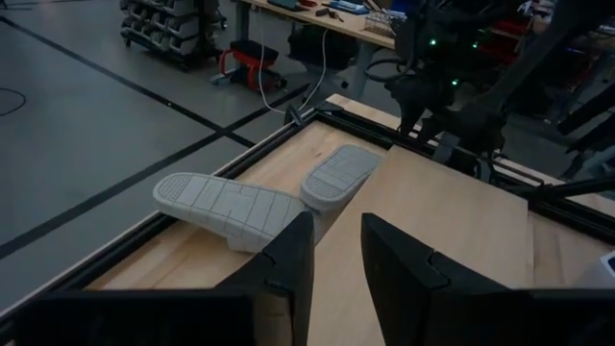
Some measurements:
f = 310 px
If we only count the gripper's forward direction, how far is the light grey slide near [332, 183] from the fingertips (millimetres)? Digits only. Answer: 373
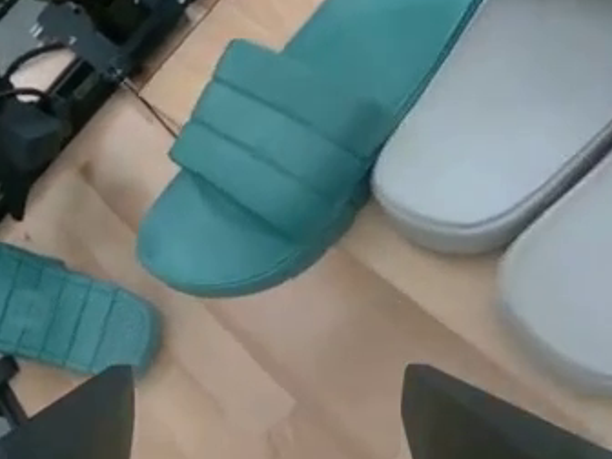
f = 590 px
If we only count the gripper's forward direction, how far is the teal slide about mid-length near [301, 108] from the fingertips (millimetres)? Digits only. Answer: 198
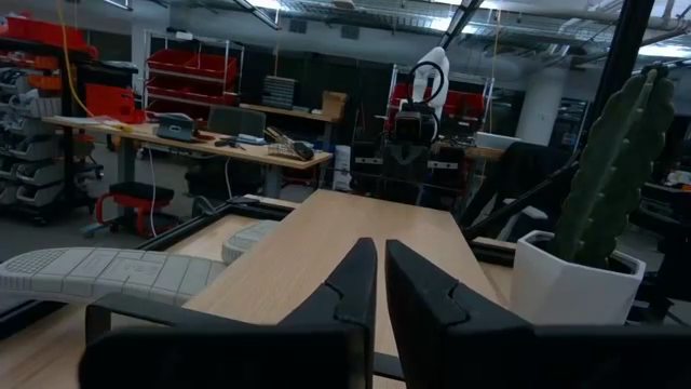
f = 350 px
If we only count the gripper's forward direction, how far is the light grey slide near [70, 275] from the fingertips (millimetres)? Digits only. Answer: 202
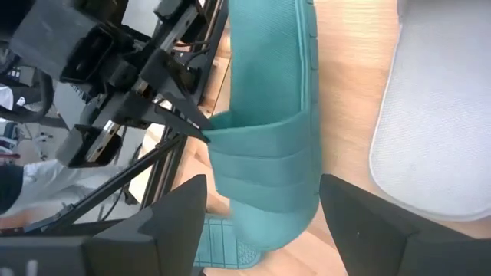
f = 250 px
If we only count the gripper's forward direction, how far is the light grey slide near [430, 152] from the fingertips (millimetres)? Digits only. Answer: 48
